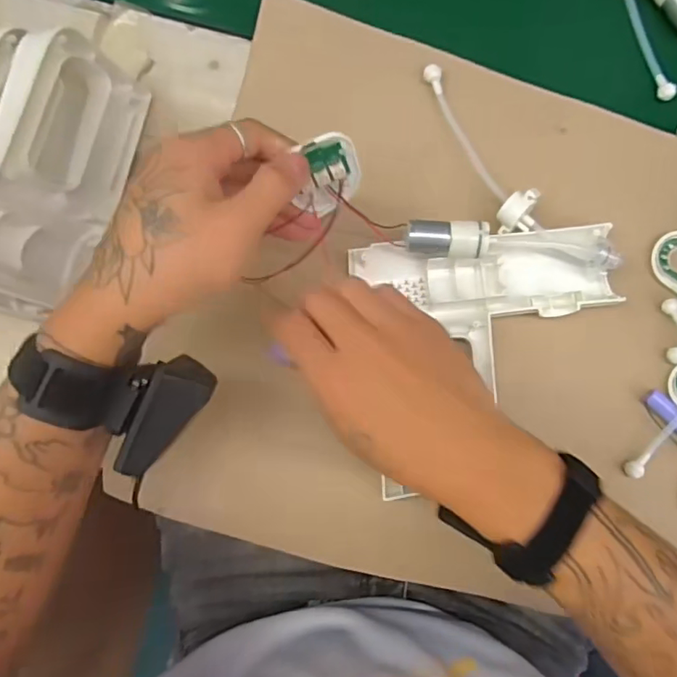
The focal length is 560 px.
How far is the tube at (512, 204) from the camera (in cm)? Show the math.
Edges: (436, 64), (522, 233)
True span: about 14.5 cm
Apparent span = sqrt((522 - 436)^2 + (233 - 64)^2) = 190 px
Depth = focal length * true span / apparent span = 560 * 14.5 / 190 = 42.7 cm
